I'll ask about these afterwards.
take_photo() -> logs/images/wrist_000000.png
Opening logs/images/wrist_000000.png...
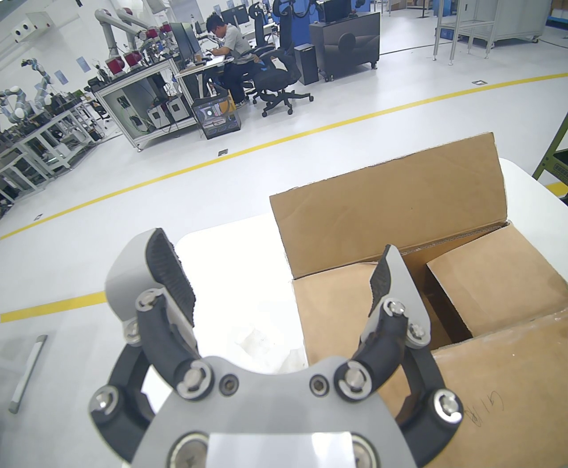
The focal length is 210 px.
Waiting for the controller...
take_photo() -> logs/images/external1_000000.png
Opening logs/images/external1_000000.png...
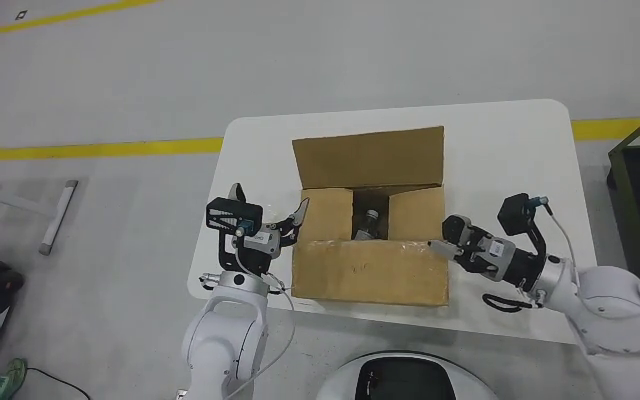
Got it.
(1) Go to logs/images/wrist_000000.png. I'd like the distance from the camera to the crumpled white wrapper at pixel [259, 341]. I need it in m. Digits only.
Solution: 0.4
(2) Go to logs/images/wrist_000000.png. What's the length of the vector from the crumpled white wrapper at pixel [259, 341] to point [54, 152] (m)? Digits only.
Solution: 4.9
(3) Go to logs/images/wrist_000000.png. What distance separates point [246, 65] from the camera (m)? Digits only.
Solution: 2.9
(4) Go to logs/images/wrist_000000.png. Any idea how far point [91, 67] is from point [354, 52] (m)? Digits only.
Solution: 5.6
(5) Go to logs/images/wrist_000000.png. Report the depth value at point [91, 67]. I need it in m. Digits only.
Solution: 4.3
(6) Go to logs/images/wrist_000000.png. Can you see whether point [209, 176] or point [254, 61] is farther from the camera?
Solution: point [254, 61]
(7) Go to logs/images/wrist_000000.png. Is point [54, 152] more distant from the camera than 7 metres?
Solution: no
